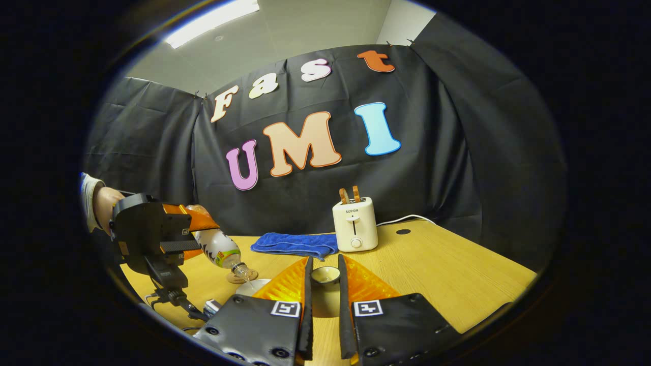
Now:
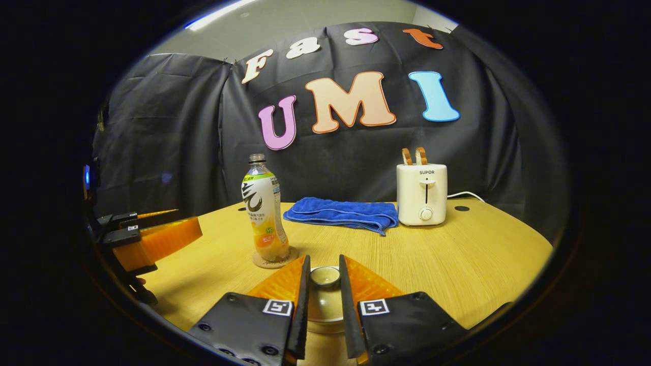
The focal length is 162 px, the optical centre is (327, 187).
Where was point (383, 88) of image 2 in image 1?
[329, 129]
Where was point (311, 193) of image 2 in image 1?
[273, 227]
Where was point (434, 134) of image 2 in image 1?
[376, 167]
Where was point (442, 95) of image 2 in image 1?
[384, 126]
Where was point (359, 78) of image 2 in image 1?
[309, 120]
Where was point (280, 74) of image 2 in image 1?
[243, 116]
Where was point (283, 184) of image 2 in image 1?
[250, 220]
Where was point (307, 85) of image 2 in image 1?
[264, 130]
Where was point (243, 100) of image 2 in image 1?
[212, 140]
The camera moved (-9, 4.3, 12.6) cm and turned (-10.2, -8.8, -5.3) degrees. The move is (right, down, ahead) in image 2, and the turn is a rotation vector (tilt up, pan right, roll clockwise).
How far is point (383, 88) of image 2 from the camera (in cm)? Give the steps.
Same point in image 1: (329, 129)
Lens distortion: too large to triangulate
Depth by eye ~ 59.1 cm
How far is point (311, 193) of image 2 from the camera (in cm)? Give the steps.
Same point in image 1: (273, 227)
Lens distortion: too large to triangulate
Depth by eye ~ 80.6 cm
